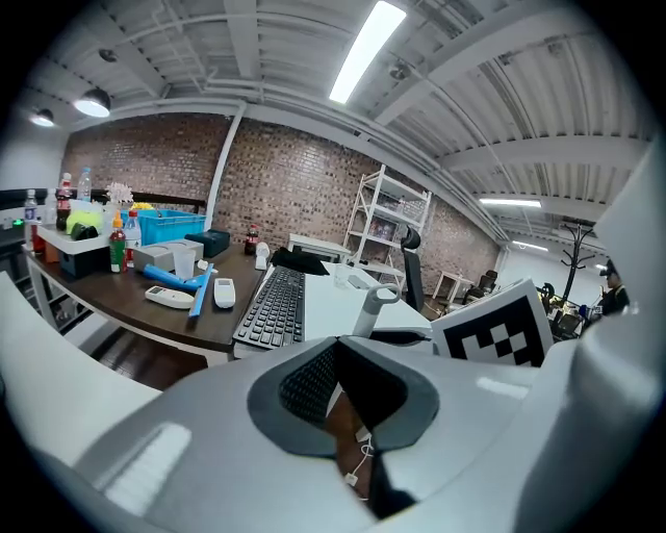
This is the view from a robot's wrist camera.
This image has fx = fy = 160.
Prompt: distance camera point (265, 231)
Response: about 218.3 cm

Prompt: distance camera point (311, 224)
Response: about 239.2 cm

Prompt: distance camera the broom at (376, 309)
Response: about 16.9 cm

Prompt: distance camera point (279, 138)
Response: about 187.5 cm

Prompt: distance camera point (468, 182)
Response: about 274.9 cm

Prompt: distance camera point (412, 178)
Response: about 265.8 cm

